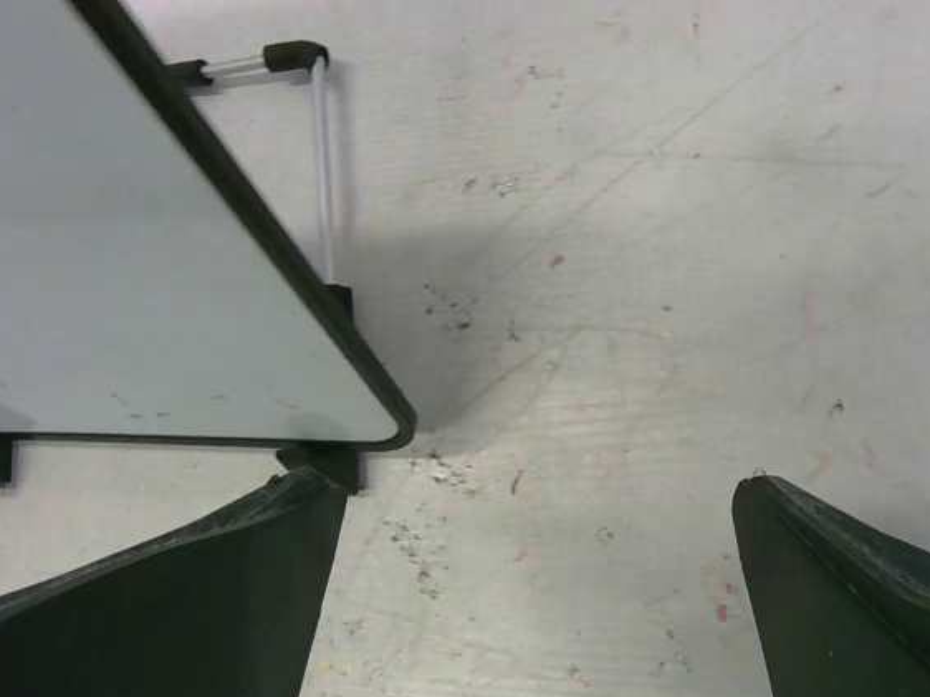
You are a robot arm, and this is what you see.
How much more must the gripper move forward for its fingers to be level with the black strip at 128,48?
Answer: About 37 mm, forward only.
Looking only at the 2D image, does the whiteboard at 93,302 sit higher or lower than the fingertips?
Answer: The whiteboard at 93,302 is higher in the 2D image.
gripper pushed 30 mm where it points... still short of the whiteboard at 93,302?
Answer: yes
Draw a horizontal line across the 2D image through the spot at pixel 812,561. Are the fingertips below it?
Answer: No.
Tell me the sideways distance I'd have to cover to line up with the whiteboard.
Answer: 116 mm to the left, roughly.
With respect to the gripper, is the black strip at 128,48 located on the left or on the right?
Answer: left
